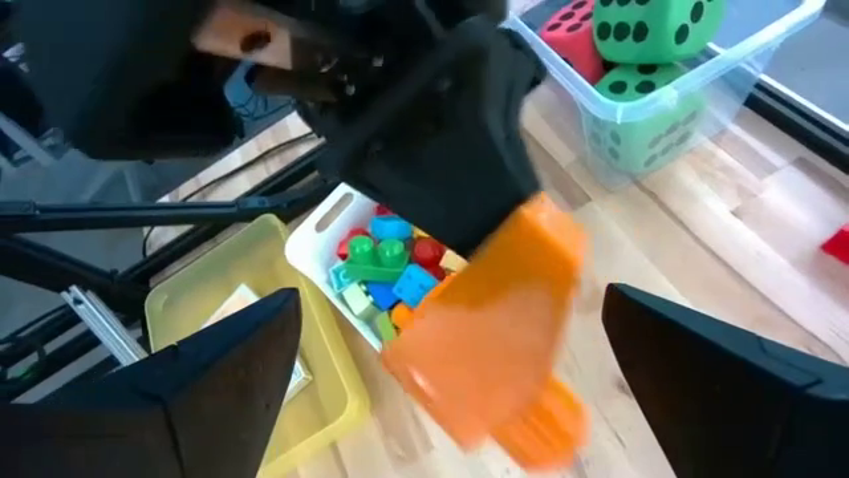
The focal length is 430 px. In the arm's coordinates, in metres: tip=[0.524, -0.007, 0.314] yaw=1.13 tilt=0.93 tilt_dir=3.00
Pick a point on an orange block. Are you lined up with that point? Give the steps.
Orange block: pixel (506, 306)
Where the gripper would land if lowered vertically: (465, 310)
Gap right in the picture ≈ 0.011 m
Gap up in the picture ≈ 0.001 m
Picture right, in the arm's axes = (cos(yaw), sin(yaw)) = (cos(1.13), sin(1.13)) = (0.427, 0.904)
Picture up, in the arm's axes = (-sin(yaw), cos(yaw)) = (-0.904, 0.427)
Move = gap right * picture right + gap up * picture up = 0.011 * (0.427, 0.904) + 0.001 * (-0.904, 0.427) = (0.004, 0.010) m
Goal = tip + move = (0.524, -0.007) + (0.004, 0.010) = (0.528, 0.003) m
Length of the move = sqrt(0.004^2 + 0.010^2) = 0.011 m
Lined up (within 0.02 m)? 0.011 < 0.02, so yes
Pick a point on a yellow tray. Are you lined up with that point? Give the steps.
Yellow tray: pixel (325, 410)
Where the gripper would land if lowered vertically: (465, 310)
Gap right in the picture ≈ -0.236 m
Gap up in the picture ≈ 0.022 m (measured parallel to the ground, though from here the point appears below the landing spot)
Picture right, in the arm's axes = (cos(yaw), sin(yaw)) = (cos(1.13), sin(1.13)) = (0.427, 0.904)
Picture up, in the arm's axes = (-sin(yaw), cos(yaw)) = (-0.904, 0.427)
Move = gap right * picture right + gap up * picture up = -0.236 * (0.427, 0.904) + 0.022 * (-0.904, 0.427) = (-0.121, -0.204) m
Goal = tip + move = (0.524, -0.007) + (-0.121, -0.204) = (0.403, -0.211) m
Length of the move = sqrt((-0.121)^2 + (-0.204)^2) = 0.237 m
Lined up (within 0.02 m)? 0.237 >= 0.02, so no
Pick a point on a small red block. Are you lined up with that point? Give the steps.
Small red block: pixel (340, 252)
Where the gripper would land if lowered vertically: (465, 310)
Gap right in the picture ≈ -0.214 m
Gap up in the picture ≈ 0.182 m
Picture right, in the arm's axes = (cos(yaw), sin(yaw)) = (cos(1.13), sin(1.13)) = (0.427, 0.904)
Picture up, in the arm's axes = (-sin(yaw), cos(yaw)) = (-0.904, 0.427)
Move = gap right * picture right + gap up * picture up = -0.214 * (0.427, 0.904) + 0.182 * (-0.904, 0.427) = (-0.256, -0.116) m
Goal = tip + move = (0.524, -0.007) + (-0.256, -0.116) = (0.268, -0.123) m
Length of the move = sqrt((-0.256)^2 + (-0.116)^2) = 0.281 m
Lined up (within 0.02 m)? 0.281 >= 0.02, so no
